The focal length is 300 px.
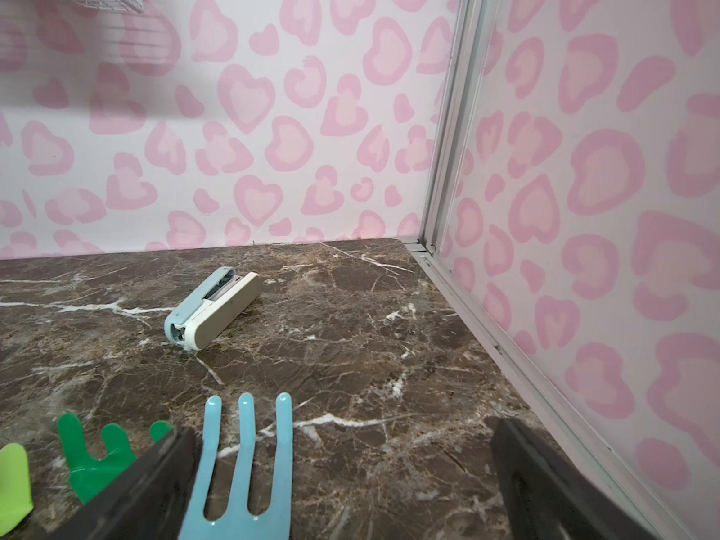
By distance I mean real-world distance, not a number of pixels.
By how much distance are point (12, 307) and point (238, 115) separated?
333mm

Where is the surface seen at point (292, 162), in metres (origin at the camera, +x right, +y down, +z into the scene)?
(-0.105, -0.153, 0.455)

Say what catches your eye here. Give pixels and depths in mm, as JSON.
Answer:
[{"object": "light-blue rake", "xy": [243, 467], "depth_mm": 193}]

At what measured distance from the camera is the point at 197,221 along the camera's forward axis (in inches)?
17.92

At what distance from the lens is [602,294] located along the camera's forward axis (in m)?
0.30

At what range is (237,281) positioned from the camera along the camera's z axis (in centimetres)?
33.6

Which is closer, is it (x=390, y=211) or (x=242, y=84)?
(x=242, y=84)

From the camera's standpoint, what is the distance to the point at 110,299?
1.063 ft

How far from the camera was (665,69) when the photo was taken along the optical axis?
0.25 meters

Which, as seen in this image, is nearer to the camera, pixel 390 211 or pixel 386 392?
pixel 386 392

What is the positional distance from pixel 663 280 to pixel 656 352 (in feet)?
0.18

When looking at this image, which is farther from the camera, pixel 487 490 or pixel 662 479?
pixel 662 479

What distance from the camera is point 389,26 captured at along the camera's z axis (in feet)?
1.34

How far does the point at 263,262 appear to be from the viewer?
0.42 meters

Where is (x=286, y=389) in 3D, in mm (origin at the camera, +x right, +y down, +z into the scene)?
(-63, 95, 253)

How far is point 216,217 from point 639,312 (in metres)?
0.51

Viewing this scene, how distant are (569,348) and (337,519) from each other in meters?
0.29

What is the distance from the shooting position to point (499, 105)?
0.41 meters
